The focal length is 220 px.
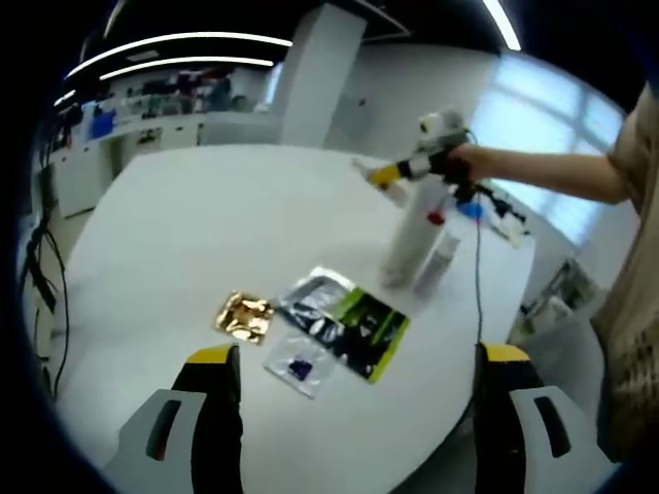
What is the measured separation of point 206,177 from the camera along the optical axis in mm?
488

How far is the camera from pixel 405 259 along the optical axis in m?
0.321

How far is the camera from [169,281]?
220mm

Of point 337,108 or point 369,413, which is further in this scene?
point 337,108

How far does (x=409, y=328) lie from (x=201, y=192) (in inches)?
20.41

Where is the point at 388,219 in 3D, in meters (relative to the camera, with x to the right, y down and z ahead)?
(0.102, -0.089, 0.572)

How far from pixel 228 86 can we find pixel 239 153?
3459mm

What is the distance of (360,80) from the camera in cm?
255.6

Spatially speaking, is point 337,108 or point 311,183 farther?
point 337,108

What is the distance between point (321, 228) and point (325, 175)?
0.371m

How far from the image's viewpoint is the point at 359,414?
0.177 meters

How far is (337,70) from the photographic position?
6.697 feet

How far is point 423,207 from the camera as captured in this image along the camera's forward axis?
0.902ft

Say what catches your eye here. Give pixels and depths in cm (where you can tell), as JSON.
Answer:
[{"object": "small clear packet", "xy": [300, 362]}, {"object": "slimmer tube", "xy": [439, 262], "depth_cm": 31.1}, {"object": "gold sachet", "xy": [245, 316], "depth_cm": 23.0}, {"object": "white table", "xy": [206, 216], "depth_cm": 35.4}, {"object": "tall white bottle", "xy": [412, 226], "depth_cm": 28.2}, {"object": "black-and-green packet", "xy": [350, 322], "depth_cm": 26.8}]

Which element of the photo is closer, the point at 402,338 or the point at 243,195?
the point at 402,338

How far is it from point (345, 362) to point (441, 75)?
2933mm

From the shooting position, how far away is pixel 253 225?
376 millimetres

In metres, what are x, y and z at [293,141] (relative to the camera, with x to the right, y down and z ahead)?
(-0.734, -1.458, 2.519)
